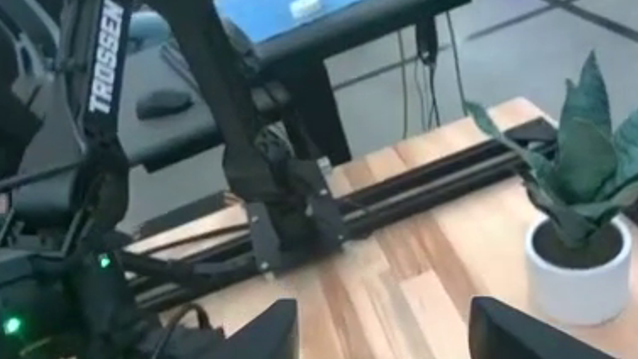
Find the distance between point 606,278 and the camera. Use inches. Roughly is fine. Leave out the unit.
19
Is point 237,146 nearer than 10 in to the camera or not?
No
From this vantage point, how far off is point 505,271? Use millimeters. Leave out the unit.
607
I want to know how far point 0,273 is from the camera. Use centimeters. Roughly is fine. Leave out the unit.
35
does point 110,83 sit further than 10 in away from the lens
Yes
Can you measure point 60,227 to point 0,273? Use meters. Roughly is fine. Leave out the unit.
0.05
